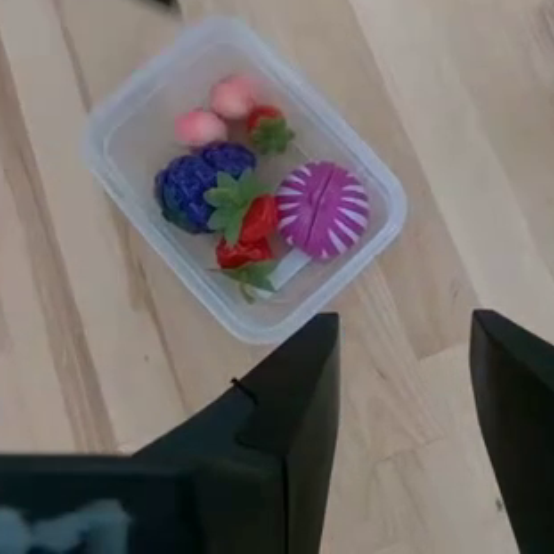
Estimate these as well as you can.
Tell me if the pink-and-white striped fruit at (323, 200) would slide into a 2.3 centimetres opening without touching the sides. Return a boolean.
False
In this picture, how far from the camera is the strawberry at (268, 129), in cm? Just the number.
35.6
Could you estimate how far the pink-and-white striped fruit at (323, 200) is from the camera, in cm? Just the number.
31.7
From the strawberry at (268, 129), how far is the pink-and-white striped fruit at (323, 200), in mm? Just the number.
71
